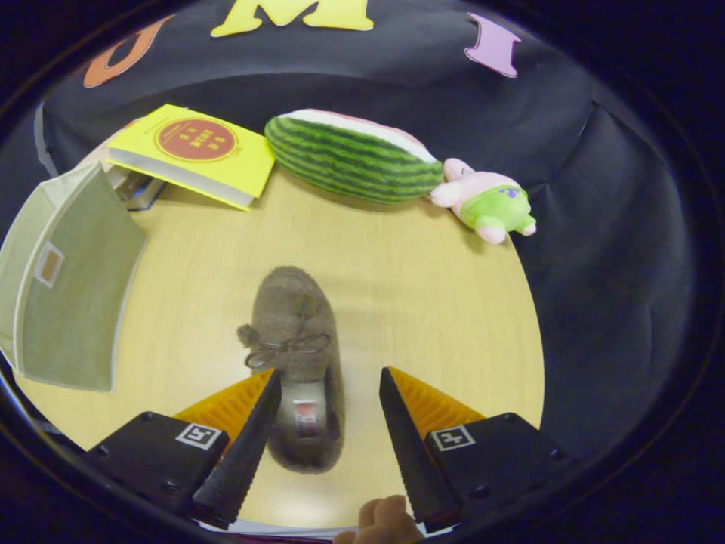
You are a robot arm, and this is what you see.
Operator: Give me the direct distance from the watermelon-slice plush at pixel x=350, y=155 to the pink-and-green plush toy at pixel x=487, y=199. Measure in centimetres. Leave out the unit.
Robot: 23.7
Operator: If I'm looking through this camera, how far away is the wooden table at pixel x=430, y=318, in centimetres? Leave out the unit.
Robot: 31.1
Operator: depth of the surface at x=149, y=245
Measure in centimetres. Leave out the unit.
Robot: 25.3
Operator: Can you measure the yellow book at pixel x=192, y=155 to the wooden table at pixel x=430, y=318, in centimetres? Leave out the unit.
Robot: 43.0
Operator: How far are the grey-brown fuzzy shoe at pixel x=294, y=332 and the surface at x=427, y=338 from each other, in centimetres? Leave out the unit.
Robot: 18.0
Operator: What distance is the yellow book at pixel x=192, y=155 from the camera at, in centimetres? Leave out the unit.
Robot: 24.7
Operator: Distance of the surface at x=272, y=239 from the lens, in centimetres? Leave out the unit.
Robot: 31.5
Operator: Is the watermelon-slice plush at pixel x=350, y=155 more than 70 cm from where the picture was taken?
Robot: No
